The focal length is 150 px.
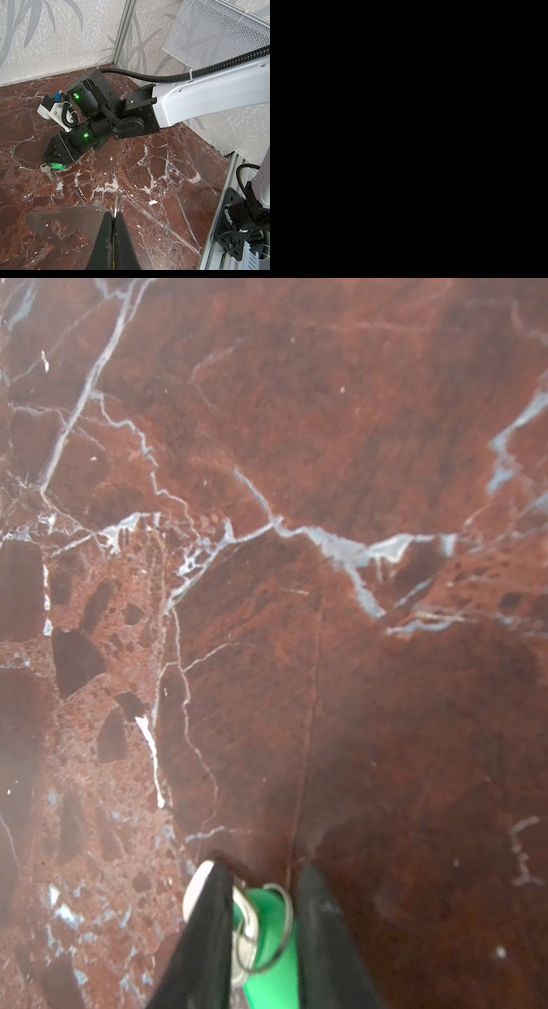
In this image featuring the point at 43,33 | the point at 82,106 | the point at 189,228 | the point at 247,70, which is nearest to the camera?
the point at 247,70

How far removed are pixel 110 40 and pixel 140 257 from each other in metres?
0.826

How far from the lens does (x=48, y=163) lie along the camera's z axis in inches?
13.87

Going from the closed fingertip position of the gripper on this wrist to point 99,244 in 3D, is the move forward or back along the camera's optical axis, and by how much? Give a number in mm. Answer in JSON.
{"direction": "back", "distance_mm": 27}

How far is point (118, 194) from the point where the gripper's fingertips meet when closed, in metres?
0.310

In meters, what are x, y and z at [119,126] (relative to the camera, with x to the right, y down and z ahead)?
(-0.028, -0.013, 0.264)

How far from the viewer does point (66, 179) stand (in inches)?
13.92

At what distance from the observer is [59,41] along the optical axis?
0.543 metres

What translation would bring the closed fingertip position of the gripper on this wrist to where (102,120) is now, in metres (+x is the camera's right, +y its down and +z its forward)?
(-0.050, -0.076, 0.197)

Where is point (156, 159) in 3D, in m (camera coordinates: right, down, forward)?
(0.065, 0.075, 0.516)

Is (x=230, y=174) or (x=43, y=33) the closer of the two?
(x=43, y=33)

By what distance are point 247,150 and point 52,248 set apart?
767mm

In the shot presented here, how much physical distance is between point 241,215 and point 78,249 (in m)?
0.417

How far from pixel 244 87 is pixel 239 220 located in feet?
1.247

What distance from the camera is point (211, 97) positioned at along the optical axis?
0.232 metres

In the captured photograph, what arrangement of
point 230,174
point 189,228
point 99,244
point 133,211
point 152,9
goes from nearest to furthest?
1. point 99,244
2. point 133,211
3. point 189,228
4. point 230,174
5. point 152,9

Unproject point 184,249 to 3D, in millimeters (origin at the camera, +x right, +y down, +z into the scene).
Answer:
(113, 252, 379)

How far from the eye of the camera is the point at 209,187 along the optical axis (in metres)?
0.538

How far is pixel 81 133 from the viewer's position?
0.991 ft

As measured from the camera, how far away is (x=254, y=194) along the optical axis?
39.1 centimetres

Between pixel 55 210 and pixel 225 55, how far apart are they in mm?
712

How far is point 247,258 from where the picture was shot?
1.427 ft

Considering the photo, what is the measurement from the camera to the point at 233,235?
446 millimetres

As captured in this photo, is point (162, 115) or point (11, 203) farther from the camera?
point (11, 203)

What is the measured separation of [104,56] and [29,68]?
39.9 centimetres

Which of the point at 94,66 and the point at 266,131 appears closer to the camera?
the point at 266,131

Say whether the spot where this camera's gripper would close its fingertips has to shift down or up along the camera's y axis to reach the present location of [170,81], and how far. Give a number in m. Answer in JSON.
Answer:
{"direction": "up", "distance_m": 0.131}
